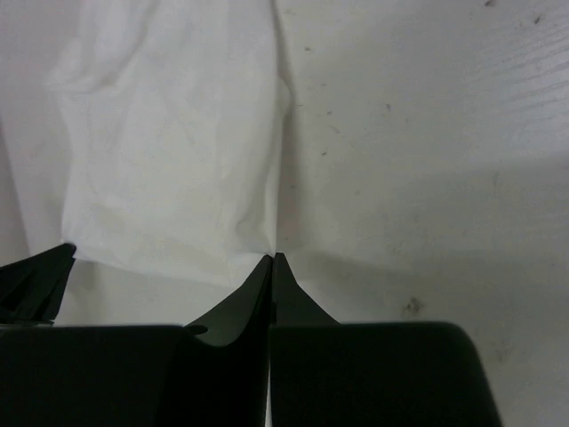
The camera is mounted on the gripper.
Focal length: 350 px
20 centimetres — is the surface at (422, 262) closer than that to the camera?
Yes
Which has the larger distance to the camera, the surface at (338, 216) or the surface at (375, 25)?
The surface at (338, 216)
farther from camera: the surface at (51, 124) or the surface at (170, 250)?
The surface at (51, 124)
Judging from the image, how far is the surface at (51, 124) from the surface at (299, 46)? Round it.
Around 40 centimetres
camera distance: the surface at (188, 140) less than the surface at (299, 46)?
No
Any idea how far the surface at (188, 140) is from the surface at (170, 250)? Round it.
Around 8 centimetres
